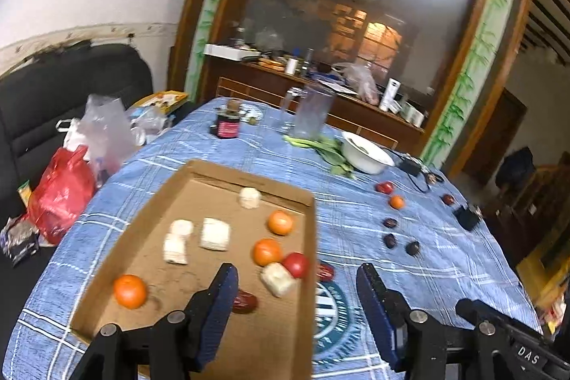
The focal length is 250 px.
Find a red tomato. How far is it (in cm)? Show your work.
Pixel: (295, 263)
Opposite edges: (288, 255), (305, 274)
Size in the image = sqrt((305 - 288)**2 + (274 - 255)**2) = 25 px
Physical size ~ 2.9 cm
Distance from the camera = focal length * physical size / size in the image = 250 * 2.9 / 25 = 29.0 cm
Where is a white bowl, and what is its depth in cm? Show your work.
Pixel: (370, 162)
Opposite edges: (342, 142), (385, 167)
Size in the image = sqrt((385 - 342)**2 + (167 - 142)**2) = 50 px
Physical size ~ 12.0 cm
Distance from the camera = focal length * physical size / size in the image = 250 * 12.0 / 50 = 60.0 cm
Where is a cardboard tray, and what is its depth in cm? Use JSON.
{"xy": [261, 368], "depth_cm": 18.8}
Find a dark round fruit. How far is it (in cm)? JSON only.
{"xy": [413, 248], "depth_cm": 39.1}
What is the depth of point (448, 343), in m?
0.062
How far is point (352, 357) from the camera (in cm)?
22.0
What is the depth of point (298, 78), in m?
1.044
